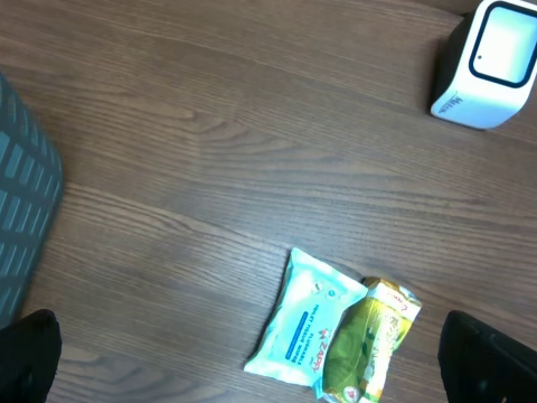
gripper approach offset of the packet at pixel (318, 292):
22 centimeters
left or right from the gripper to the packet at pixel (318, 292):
right
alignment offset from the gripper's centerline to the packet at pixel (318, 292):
right: 8 centimeters and down: 17 centimeters
